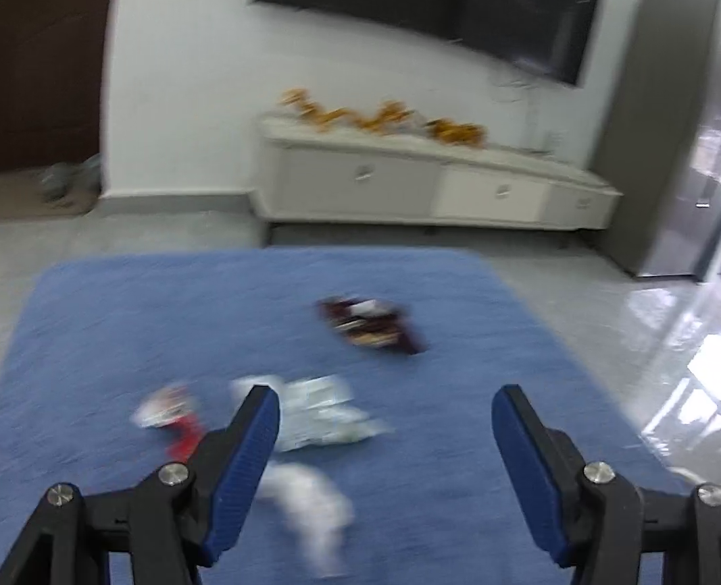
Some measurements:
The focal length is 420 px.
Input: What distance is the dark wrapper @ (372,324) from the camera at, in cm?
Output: Its depth is about 38.4cm.
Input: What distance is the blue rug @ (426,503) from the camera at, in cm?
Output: Its depth is about 26.7cm.
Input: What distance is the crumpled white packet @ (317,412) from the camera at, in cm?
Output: Its depth is about 27.9cm.
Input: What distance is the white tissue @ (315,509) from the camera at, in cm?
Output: Its depth is about 23.1cm.
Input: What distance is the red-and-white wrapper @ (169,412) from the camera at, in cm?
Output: Its depth is about 27.3cm.
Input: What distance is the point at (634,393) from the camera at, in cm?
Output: Its depth is about 113.5cm.
